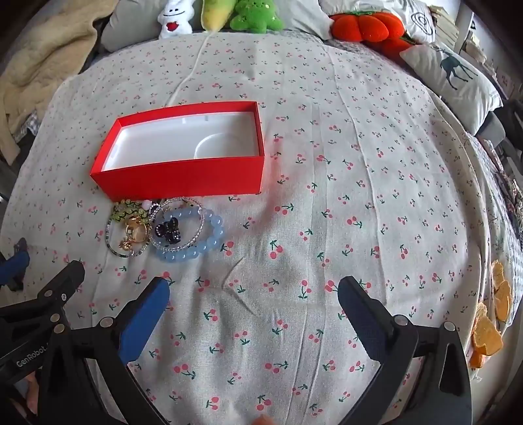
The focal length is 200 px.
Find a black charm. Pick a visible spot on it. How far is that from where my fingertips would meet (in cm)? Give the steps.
Where the fingertips would meet: at (257, 275), depth ≈ 12.9 cm
Black charm: at (167, 230), depth ≈ 18.2 cm
Ahead = object depth − fingertip depth = 18.2 − 12.9 = 5.3 cm
Right of the fingertips ≈ -8.6 cm
Down from the fingertips ≈ -2.6 cm
Total distance = √(ahead² + right² + down²) = √(5.3² + (-8.6)² + (-2.6)²) = 10.4 cm
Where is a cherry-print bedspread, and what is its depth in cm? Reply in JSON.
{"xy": [371, 192], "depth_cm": 21.7}
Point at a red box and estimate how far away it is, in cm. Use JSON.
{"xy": [129, 158], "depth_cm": 18.6}
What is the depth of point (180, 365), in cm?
12.6
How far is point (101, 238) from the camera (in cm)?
18.2
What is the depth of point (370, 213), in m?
0.21
